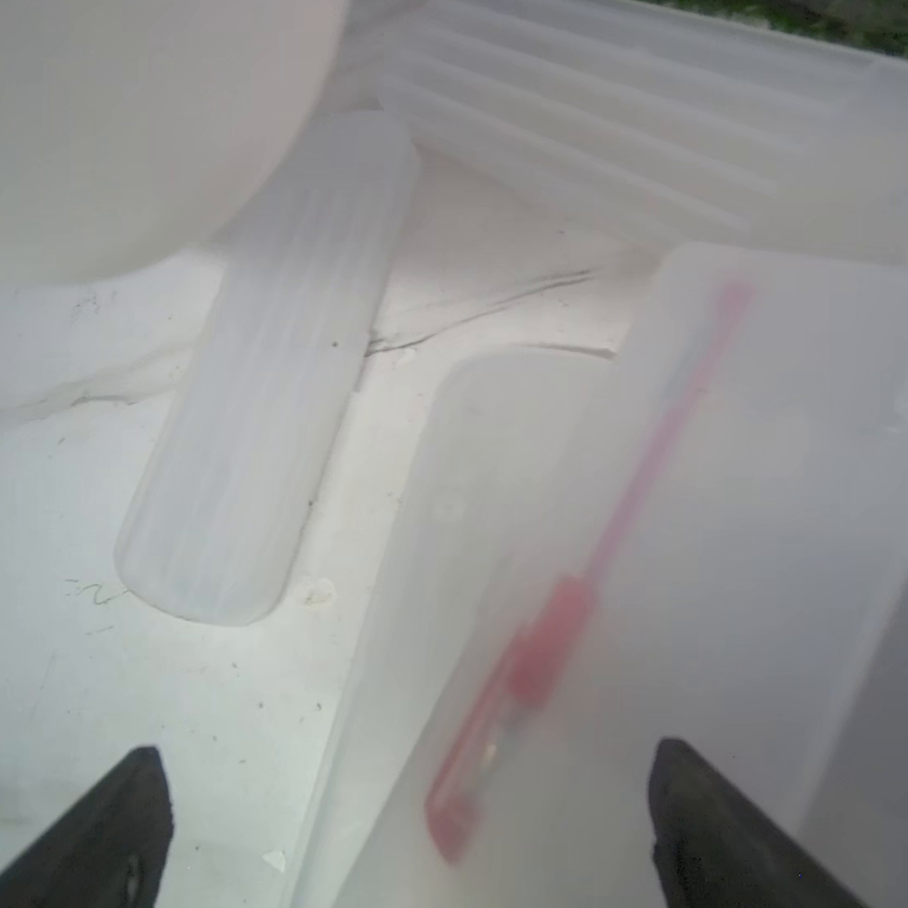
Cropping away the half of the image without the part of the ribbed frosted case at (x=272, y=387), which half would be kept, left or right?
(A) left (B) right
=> (A)
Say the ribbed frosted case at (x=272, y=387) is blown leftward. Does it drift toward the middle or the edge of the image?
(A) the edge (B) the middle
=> (A)
